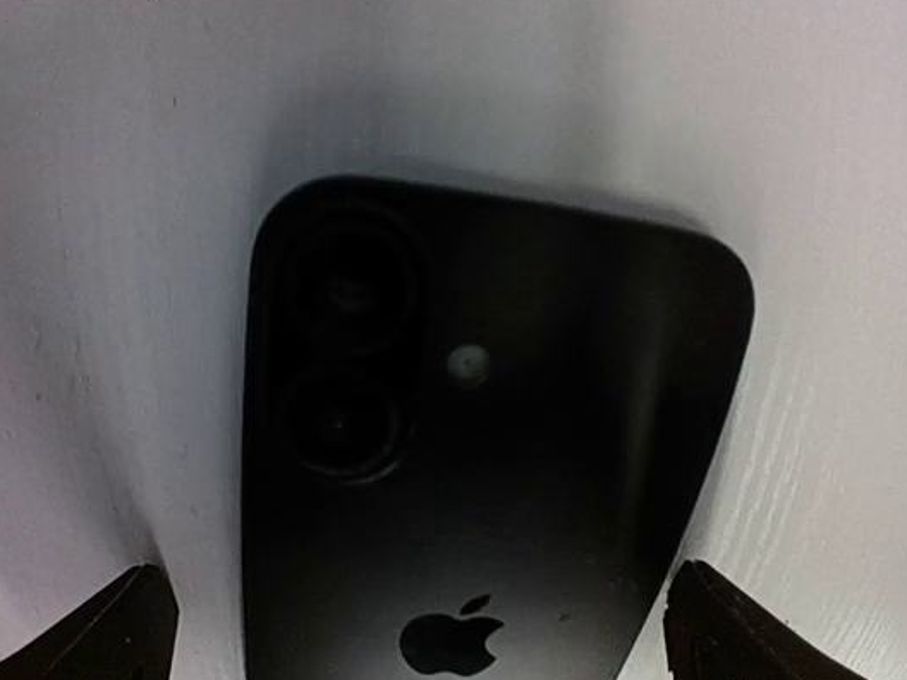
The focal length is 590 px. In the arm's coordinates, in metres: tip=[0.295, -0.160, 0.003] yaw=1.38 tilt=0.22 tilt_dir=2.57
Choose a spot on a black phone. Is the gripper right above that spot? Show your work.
Black phone: at (486, 455)
Where the gripper would land: (416, 610)
Gap right in the image: about 0.010 m
Gap up in the image: about 0.033 m
Image right, in the arm's axes = (cos(yaw), sin(yaw)) = (cos(1.38), sin(1.38)) = (0.190, 0.982)
Image up, in the arm's axes = (-sin(yaw), cos(yaw)) = (-0.982, 0.190)
Move = gap right * image right + gap up * image up = 0.010 * (0.190, 0.982) + 0.033 * (-0.982, 0.190) = (-0.031, 0.016) m
Target = tip + move = (0.295, -0.160) + (-0.031, 0.016) = (0.264, -0.144) m
Length of the move = sqrt((-0.031)^2 + 0.016^2) = 0.035 m
Lined up (within 0.02 m)? 0.035 >= 0.02, so no
